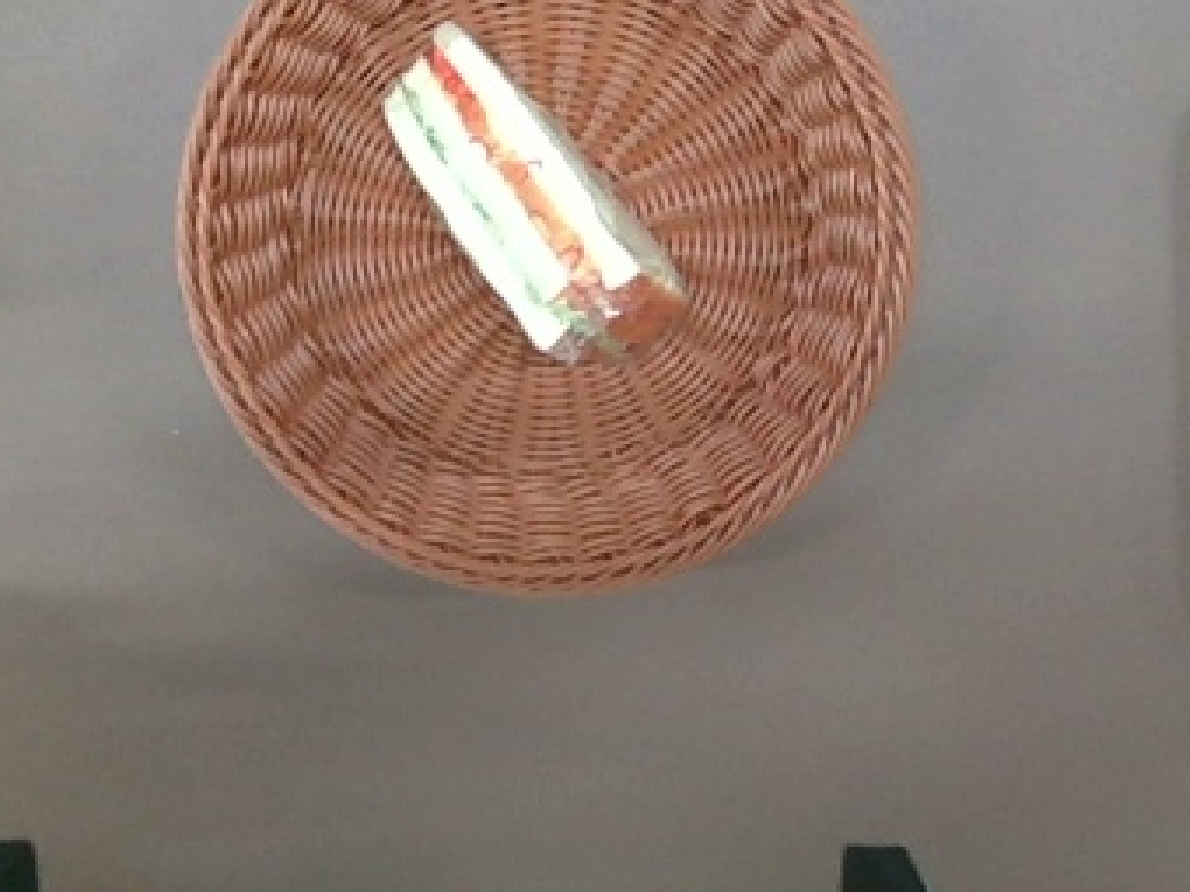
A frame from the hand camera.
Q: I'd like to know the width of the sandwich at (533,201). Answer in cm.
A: Just about 5.3 centimetres.
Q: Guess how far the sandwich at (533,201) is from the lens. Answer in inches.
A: Around 19.3 inches.
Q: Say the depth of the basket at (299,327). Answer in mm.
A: Roughly 590 millimetres from the viewpoint.
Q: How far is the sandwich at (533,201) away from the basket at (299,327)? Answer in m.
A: The distance is about 0.149 metres.
